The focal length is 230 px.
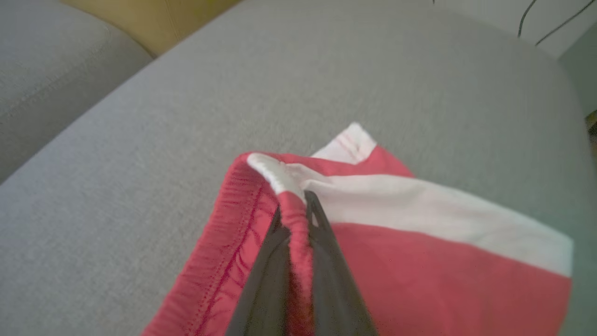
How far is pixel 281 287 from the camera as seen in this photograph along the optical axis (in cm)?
6.2

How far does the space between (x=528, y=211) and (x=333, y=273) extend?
20.6cm

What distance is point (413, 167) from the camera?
0.18 m

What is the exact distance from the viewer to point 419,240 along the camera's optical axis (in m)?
0.13

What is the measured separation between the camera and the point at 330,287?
0.06 m

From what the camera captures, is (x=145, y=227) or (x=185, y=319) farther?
(x=145, y=227)

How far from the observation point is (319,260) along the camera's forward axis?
0.233 ft

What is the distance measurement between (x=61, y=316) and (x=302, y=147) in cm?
17.5

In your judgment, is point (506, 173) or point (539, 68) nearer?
point (506, 173)

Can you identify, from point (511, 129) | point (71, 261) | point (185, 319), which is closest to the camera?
point (185, 319)

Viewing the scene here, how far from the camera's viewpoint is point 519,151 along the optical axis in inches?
8.20

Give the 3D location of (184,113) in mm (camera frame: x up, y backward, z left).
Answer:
(55, -192, 97)

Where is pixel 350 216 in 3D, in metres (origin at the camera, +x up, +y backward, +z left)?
(-0.022, -0.130, -0.029)

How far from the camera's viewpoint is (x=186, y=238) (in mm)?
138

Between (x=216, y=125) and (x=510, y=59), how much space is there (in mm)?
395

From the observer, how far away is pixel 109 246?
0.437 feet

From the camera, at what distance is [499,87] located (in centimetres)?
25.8

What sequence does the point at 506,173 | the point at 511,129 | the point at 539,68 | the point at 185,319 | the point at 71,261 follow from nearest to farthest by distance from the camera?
the point at 185,319 < the point at 71,261 < the point at 506,173 < the point at 511,129 < the point at 539,68

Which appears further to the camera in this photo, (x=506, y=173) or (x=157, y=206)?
(x=506, y=173)

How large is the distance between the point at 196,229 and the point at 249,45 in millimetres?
210

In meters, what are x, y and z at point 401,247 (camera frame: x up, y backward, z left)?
(-0.038, -0.126, -0.056)

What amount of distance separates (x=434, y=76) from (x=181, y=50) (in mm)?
279

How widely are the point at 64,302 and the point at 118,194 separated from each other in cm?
6.7
